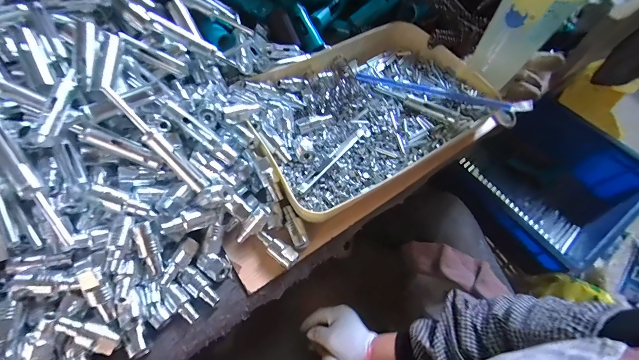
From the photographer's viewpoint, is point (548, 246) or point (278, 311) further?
point (278, 311)

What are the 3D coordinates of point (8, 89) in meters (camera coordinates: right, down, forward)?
(-0.297, -0.086, 0.279)

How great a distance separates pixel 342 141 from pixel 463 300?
10.81 inches

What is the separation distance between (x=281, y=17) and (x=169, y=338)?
0.450m

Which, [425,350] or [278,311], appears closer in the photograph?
[425,350]

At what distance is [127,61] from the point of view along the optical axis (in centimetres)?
32.5

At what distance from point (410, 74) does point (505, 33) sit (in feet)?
0.437

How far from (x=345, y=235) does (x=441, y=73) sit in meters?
0.293

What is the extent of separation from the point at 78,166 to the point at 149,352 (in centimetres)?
19.2

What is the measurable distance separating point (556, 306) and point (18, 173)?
51.0cm

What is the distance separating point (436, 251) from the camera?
1.596ft

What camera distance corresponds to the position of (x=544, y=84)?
1.546ft

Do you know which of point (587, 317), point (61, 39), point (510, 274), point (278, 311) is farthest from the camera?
point (278, 311)

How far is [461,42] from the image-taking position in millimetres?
439

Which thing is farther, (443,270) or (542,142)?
(542,142)

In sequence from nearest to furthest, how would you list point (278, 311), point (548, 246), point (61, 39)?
point (61, 39), point (548, 246), point (278, 311)

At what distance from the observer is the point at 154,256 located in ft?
0.932

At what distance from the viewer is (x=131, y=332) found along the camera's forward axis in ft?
0.911

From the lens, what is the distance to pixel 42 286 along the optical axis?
0.846 feet

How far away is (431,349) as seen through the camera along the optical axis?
0.369 metres

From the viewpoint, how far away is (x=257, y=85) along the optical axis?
1.291 feet

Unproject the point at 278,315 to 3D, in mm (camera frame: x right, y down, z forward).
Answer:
(-108, 354, 762)

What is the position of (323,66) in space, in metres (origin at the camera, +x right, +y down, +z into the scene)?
(0.005, -0.165, 0.427)
